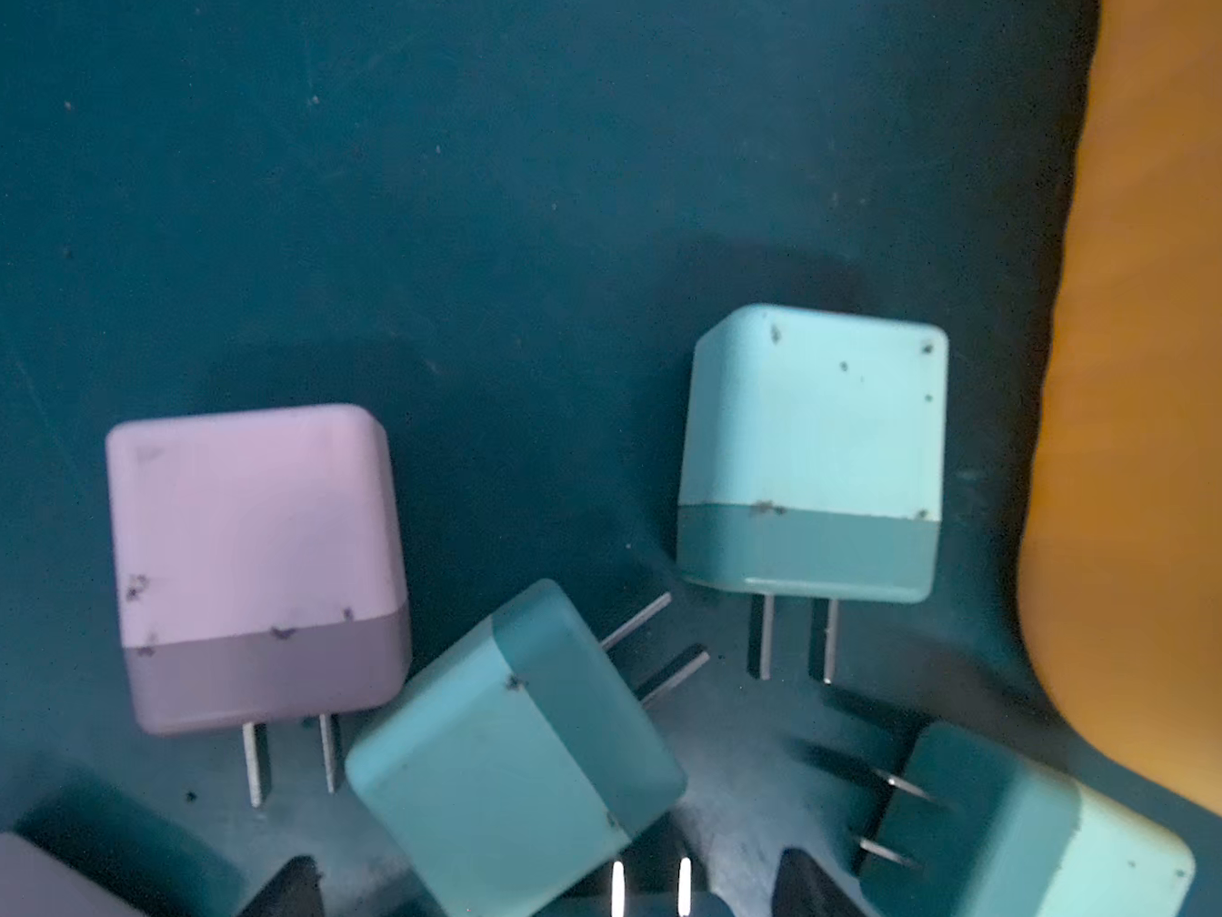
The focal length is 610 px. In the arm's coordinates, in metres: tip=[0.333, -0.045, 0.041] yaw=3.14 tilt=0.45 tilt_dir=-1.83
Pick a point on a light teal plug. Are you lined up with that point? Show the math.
Light teal plug: at (1034, 888)
Going straight down, the gripper lands at: (544, 822)
Error right in the image ≈ 0.089 m
Error up in the image ≈ -0.017 m
Image right, in the arm's axes = (cos(yaw), sin(yaw)) = (cos(3.14), sin(3.14)) = (-1.000, 0.002)
Image up, in the arm's axes = (-sin(yaw), cos(yaw)) = (-0.002, -1.000)
Move = error right × image right + error up × image up = 0.089 × (-1.000, 0.002) + (-0.017) × (-0.002, -1.000) = (-0.089, 0.017) m
Goal = tip + move = (0.333, -0.045) + (-0.089, 0.017) = (0.244, -0.028) m
Length of the move = √((-0.089)² + 0.017²) = 0.091 m
Lined up (within 0.02 m)? 0.091 ≥ 0.02, so no
